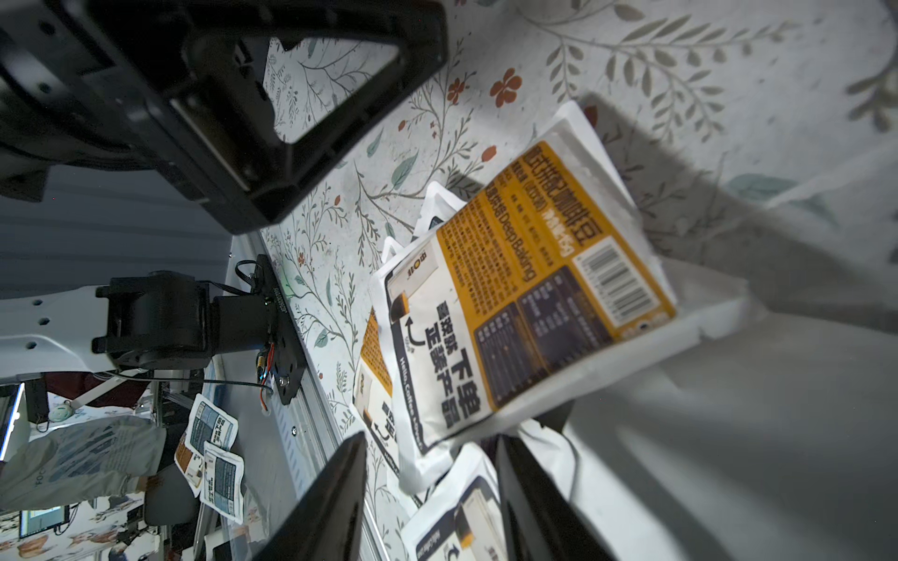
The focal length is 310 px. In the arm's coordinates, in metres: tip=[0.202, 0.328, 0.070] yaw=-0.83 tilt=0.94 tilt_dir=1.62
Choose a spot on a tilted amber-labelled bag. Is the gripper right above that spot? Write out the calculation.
Tilted amber-labelled bag: pixel (525, 300)
Going straight down, the gripper lands at: (437, 454)
Gap right in the picture ≈ 0.021 m
Gap up in the picture ≈ 0.043 m
Picture right, in the arm's axes = (cos(yaw), sin(yaw)) = (cos(-0.83), sin(-0.83)) = (0.675, -0.738)
Picture up, in the arm's axes = (-sin(yaw), cos(yaw)) = (0.738, 0.675)
Move = gap right · picture right + gap up · picture up = 0.021 · (0.675, -0.738) + 0.043 · (0.738, 0.675) = (0.046, 0.014) m
Target = tip + move = (0.202, 0.328) + (0.046, 0.014) = (0.248, 0.342) m
Length of the move = √(0.046² + 0.014²) = 0.048 m
Lined up (within 0.02 m)? 0.048 ≥ 0.02, so no
